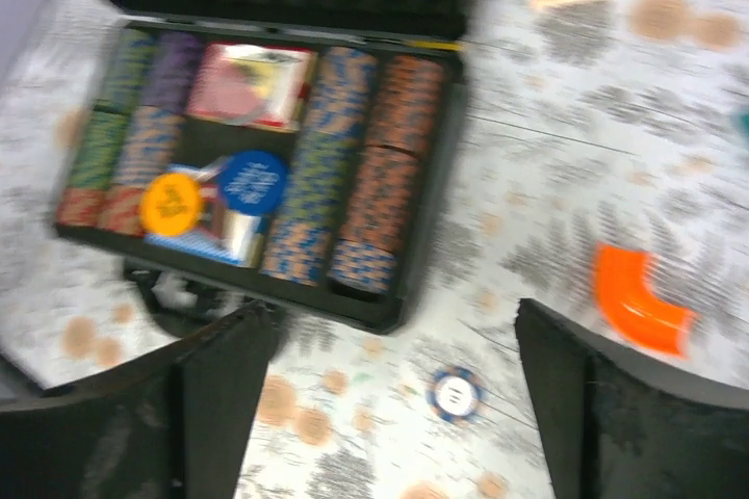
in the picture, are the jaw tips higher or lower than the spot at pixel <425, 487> Higher.
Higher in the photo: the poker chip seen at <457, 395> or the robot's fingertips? The robot's fingertips.
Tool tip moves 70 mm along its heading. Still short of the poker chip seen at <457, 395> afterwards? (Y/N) N.
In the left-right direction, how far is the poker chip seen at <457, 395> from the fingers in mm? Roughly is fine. Right by 46 mm.
